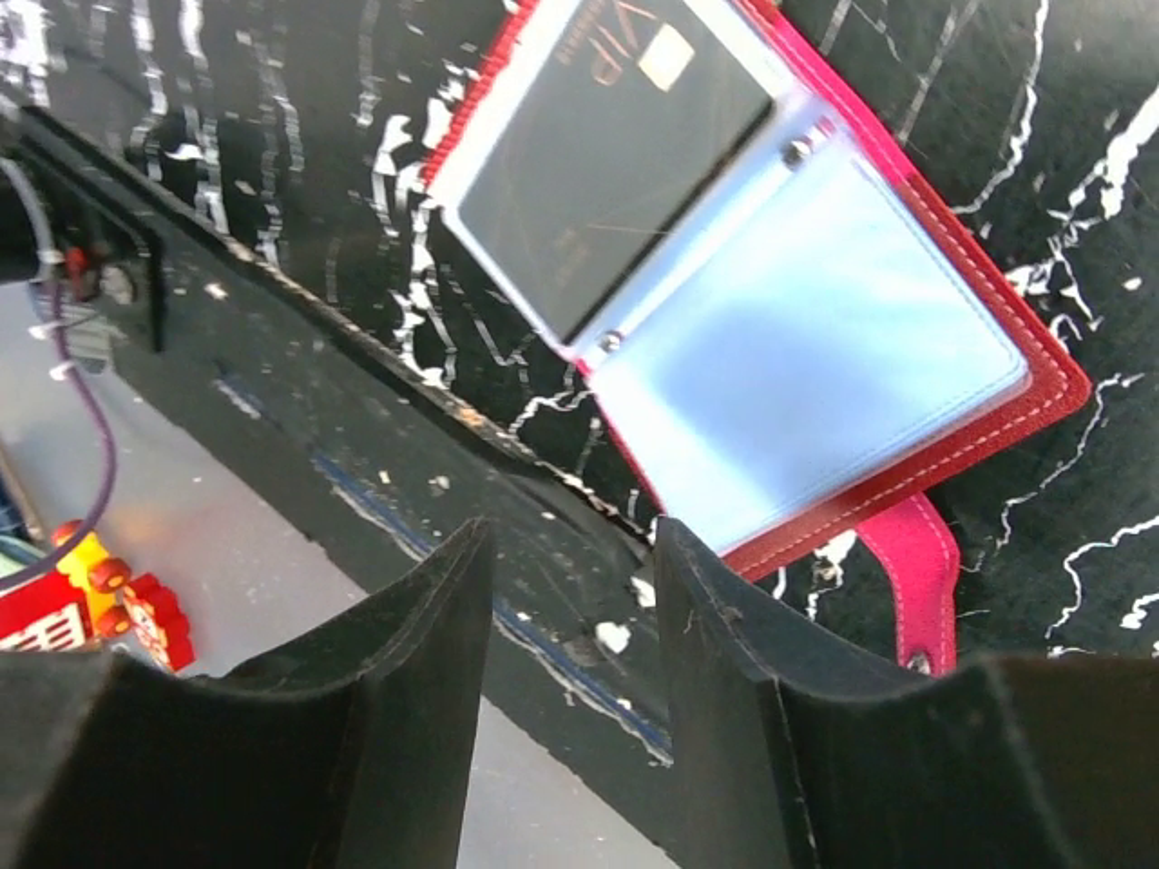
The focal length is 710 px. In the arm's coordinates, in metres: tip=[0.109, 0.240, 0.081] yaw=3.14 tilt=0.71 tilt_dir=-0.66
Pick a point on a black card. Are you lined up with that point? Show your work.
Black card: pixel (638, 109)
Spot straight below the gripper: (691, 441)
Gap right in the image ~ -0.020 m
Gap up in the image ~ 0.080 m
Image right, in the arm's axes = (cos(yaw), sin(yaw)) = (cos(3.14), sin(3.14)) = (-1.000, 0.002)
Image up, in the arm's axes = (-sin(yaw), cos(yaw)) = (-0.002, -1.000)
Move = gap right * image right + gap up * image up = -0.020 * (-1.000, 0.002) + 0.080 * (-0.002, -1.000) = (0.020, -0.080) m
New position = tip + move = (0.109, 0.240) + (0.020, -0.080) = (0.129, 0.160) m
Distance to move = sqrt(0.020**2 + (-0.080)**2) = 0.082 m
Lined up (within 0.02 m)? 0.082 >= 0.02, so no
